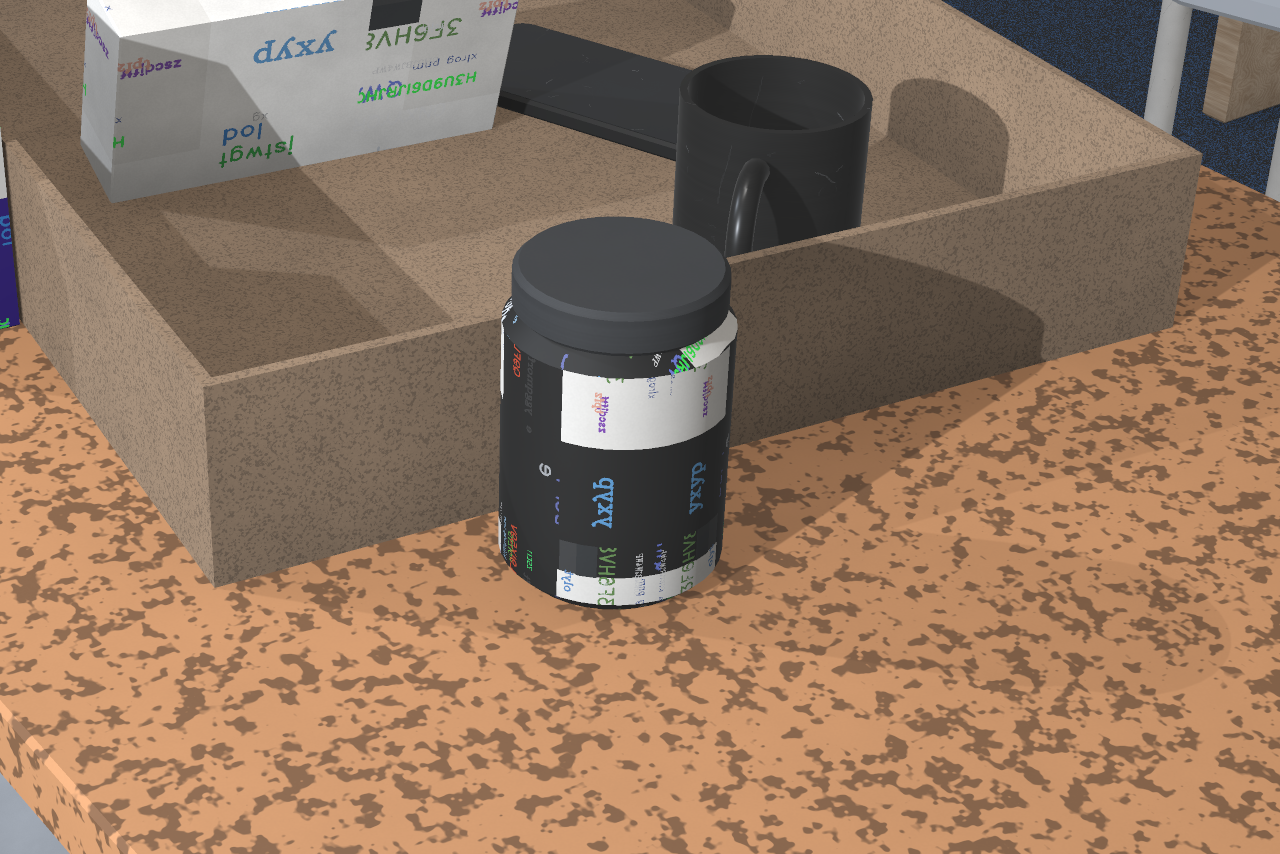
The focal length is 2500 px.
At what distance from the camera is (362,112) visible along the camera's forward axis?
3.482 feet

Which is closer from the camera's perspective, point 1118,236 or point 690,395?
point 690,395

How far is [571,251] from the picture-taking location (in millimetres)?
779

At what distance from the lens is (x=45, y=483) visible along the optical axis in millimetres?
854

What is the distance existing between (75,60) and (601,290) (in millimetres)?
485

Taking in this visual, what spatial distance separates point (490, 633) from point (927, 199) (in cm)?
36.2

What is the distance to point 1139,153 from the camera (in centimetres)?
96.9

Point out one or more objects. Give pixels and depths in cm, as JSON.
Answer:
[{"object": "mug", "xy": [769, 167], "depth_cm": 92.7}]

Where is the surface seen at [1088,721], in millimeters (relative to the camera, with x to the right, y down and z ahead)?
(137, 90, 764)

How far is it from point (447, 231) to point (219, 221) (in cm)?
9.3

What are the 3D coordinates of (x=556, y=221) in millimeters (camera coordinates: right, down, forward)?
(-35, -85, 1033)

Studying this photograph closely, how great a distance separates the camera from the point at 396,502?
827 mm

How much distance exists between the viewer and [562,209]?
1.04m

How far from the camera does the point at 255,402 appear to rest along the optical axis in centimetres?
77.9

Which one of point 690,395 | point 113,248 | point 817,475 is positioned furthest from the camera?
point 113,248

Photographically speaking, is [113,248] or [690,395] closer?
[690,395]

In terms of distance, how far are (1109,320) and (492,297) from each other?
0.784ft

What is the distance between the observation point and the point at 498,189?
105.7 cm
